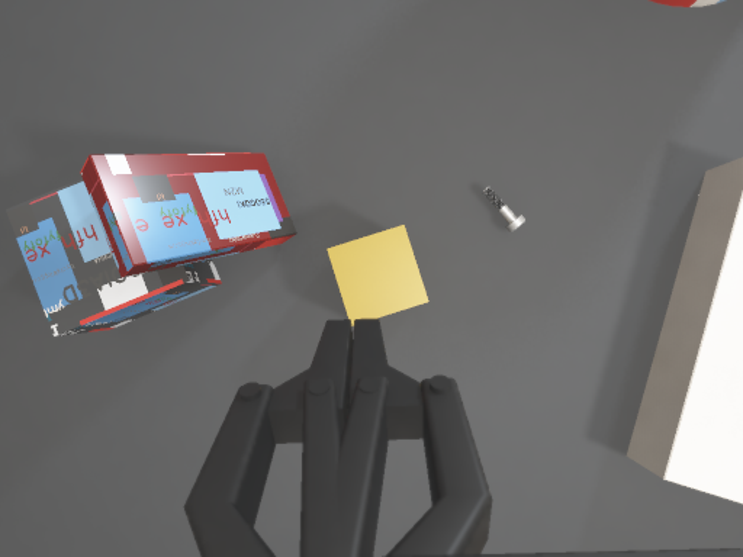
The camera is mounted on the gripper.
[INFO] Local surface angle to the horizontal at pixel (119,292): 0°
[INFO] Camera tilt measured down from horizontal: 88°
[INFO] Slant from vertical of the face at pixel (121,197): 42°
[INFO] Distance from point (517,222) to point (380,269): 73 millimeters
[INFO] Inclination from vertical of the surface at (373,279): 90°
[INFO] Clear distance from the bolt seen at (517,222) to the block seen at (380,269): 45 millimeters
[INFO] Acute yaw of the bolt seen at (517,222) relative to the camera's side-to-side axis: 49°
